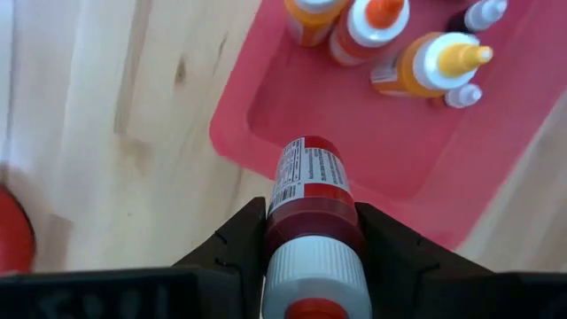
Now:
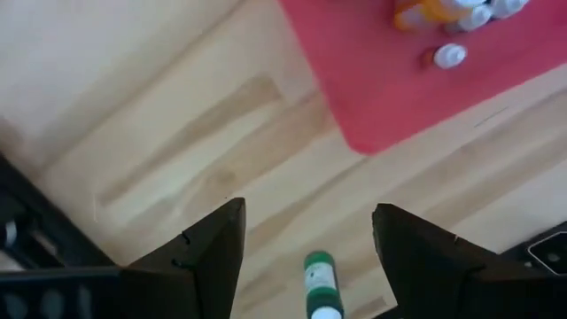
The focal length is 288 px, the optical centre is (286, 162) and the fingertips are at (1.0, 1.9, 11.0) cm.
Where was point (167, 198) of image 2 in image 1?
out of view
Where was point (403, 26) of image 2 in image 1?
[383, 93]
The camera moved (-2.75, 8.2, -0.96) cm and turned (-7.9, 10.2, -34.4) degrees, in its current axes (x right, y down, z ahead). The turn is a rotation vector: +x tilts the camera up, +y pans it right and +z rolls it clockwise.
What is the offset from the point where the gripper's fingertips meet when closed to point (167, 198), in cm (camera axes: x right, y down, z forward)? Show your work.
Same point in image 1: out of view, so can't triangulate
Estimated depth ≈ 32.1 cm
Right of the camera = (x − centre x) × depth / focal length = (167 − 286) × 32.1 / 288 = -13.3 cm
Down from the camera = (y − centre y) × depth / focal length = (198 − 162) × 32.1 / 288 = 4.0 cm
Offset = (right, down, depth) − fingertips = (-13.3, 4.0, 32.1) − (1.0, 1.9, 11.0) = (-14.3, 2.1, 21.1) cm
Would the fingertips close on that exact spot? no
